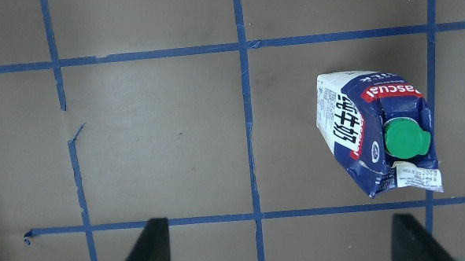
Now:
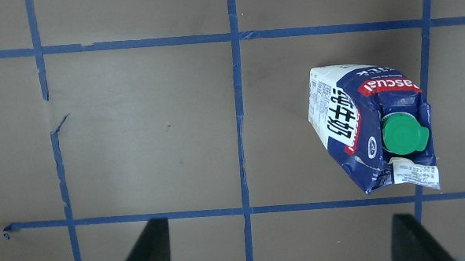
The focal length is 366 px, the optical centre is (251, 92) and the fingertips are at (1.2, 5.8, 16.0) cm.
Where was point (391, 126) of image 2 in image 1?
[393, 130]
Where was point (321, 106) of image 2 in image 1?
[327, 112]
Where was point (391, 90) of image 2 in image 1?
[392, 95]
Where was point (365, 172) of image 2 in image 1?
[369, 176]
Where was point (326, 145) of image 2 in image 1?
[332, 151]
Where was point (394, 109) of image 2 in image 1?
[396, 114]
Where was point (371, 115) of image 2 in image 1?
[374, 121]
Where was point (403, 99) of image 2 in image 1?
[404, 104]
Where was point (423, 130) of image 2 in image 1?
[425, 135]
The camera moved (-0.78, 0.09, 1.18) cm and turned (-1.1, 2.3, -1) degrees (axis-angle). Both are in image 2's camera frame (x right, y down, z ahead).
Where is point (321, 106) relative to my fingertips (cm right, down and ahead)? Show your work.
In image 1: (327, 112)
Lens distortion: small, but there's too little parallax to triangulate reliably
Depth by eye ≈ 40.0 cm
Right of the camera = (x − centre x) × depth ÷ focal length = (321 − 251) × 40.0 ÷ 366 = 7.7 cm
Down from the camera = (y − centre y) × depth ÷ focal length = (106 − 92) × 40.0 ÷ 366 = 1.5 cm
Offset = (right, down, depth) − fingertips = (7.7, 1.5, 40.0) − (1.2, 5.8, 16.0) = (6.5, -4.3, 24.0) cm
Between the fingers? no
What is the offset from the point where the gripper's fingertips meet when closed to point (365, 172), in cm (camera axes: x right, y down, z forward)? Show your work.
In image 1: (369, 176)
Lens distortion: small
Without the rotation = (369, 176) rotated by (1.1, -2.3, 1) degrees = (351, 170)
Parallax in x = 351 − 365 = -14 px
Pixels from centre = 351 − 251 = 100 px
Depth = (focal length × move right − pixels from centre × move ahead) ÷ parallax = (366 × (-0.78) − 100 × 1.18) ÷ (-14) = (-285.48 − 118) ÷ (-14) = -403.48 ÷ (-14) = 28.8 cm
Right of the camera = (x − centre x) × depth ÷ focal length = (365 − 251) × 28.8 ÷ 366 = 9.0 cm
Down from the camera = (y − centre y) × depth ÷ focal length = (172 − 92) × 28.8 ÷ 366 = 6.3 cm
Offset = (right, down, depth) − fingertips = (9.0, 6.3, 28.8) − (1.2, 5.8, 16.0) = (7.8, 0.5, 12.8) cm
Between the fingers? no
